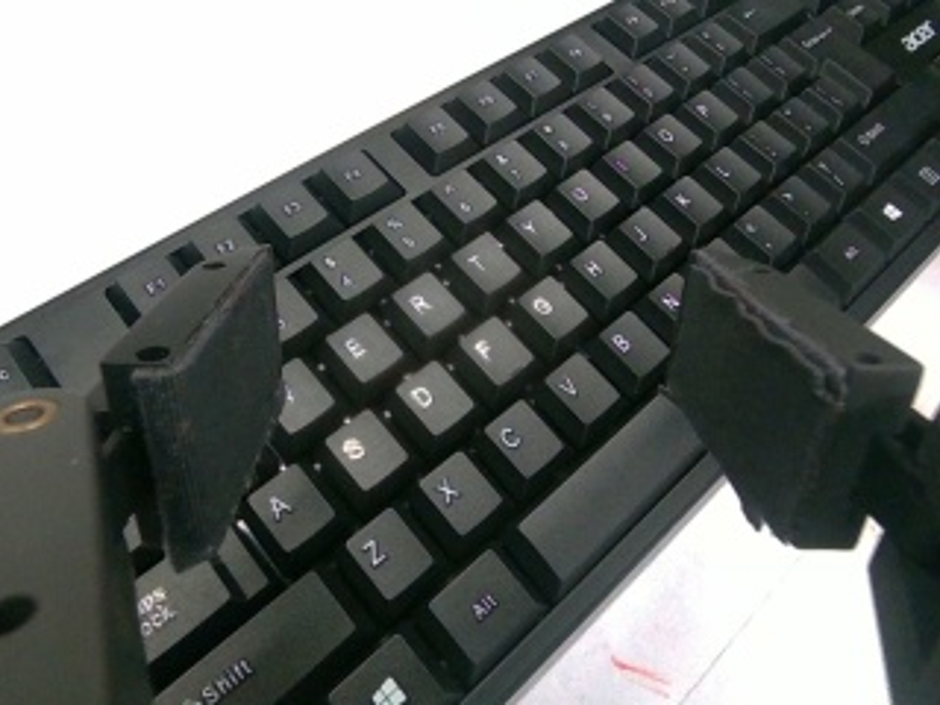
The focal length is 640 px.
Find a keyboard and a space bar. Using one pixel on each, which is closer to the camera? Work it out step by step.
Keyboard: at (794, 133), depth: about 19.4 cm
Space bar: at (597, 506), depth: about 13.5 cm
Compare the depths: 13.5 < 19.4
Closer: space bar
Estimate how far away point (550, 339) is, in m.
0.15
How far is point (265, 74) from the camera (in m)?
0.21
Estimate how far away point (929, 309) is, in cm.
19.4
